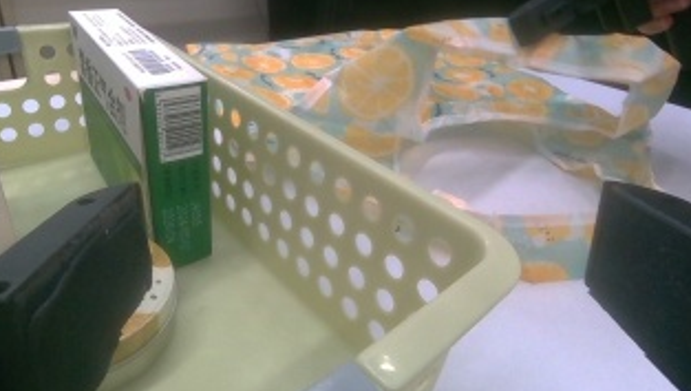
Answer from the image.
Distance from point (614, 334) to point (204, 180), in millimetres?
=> 200 mm
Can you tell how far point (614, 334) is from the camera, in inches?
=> 9 in
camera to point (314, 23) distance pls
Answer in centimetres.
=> 158 cm
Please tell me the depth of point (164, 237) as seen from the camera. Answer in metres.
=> 0.21 m
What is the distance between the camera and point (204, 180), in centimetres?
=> 21 cm
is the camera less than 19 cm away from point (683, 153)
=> no
